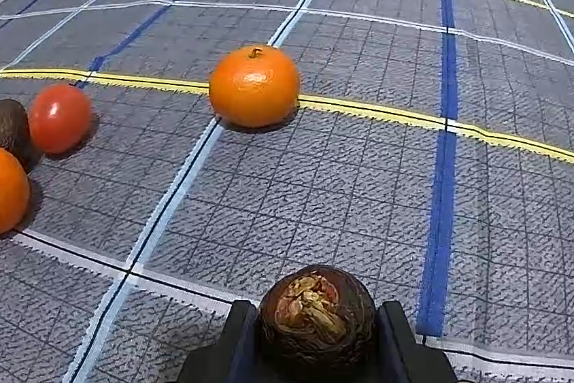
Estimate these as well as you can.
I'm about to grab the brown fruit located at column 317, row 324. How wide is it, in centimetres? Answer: Just about 3.1 centimetres.
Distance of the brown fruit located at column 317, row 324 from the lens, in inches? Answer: 4.1 inches.
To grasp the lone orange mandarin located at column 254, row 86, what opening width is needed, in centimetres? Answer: roughly 4.0 centimetres
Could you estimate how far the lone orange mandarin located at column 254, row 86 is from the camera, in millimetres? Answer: Approximately 167 millimetres.
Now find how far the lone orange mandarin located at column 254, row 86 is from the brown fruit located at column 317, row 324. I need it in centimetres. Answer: roughly 10.5 centimetres
